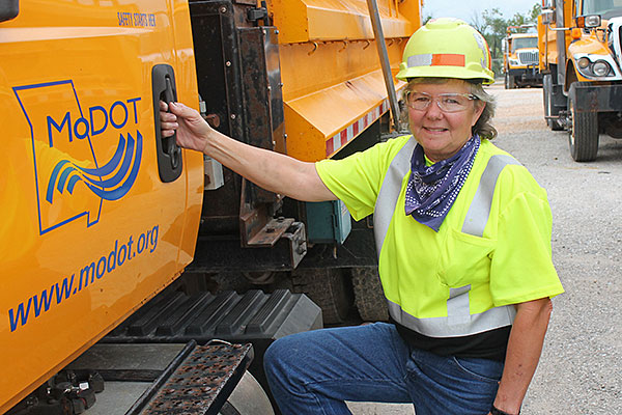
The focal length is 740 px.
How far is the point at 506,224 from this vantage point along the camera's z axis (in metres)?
1.99

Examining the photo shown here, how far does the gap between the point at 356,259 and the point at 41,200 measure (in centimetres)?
249

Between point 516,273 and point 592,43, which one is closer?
point 516,273

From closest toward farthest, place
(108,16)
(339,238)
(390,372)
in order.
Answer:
(108,16) → (390,372) → (339,238)

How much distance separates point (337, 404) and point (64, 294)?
3.96 feet

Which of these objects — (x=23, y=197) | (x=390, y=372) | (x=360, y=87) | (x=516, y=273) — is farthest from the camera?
(x=360, y=87)

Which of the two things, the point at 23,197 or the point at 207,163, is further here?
the point at 207,163

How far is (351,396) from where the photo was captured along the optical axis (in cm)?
241

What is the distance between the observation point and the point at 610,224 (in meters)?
6.33

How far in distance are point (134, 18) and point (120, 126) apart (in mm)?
281

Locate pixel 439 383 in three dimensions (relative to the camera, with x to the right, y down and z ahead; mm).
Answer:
(381, 523, 2189)

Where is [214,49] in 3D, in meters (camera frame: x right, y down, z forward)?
(-0.33, -0.54, 2.52)

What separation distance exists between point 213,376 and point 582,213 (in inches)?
217

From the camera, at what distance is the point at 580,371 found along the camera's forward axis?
3.72 metres

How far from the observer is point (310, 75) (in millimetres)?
3336

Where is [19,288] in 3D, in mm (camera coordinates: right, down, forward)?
(-524, 146, 1320)

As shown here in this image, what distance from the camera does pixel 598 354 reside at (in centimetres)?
390

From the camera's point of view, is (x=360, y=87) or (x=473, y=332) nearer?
(x=473, y=332)

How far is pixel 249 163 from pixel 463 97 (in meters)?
0.71

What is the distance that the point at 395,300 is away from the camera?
7.43ft

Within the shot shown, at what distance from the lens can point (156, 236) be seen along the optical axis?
6.18 feet

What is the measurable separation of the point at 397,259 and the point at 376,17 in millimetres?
1493

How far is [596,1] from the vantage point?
9.62m
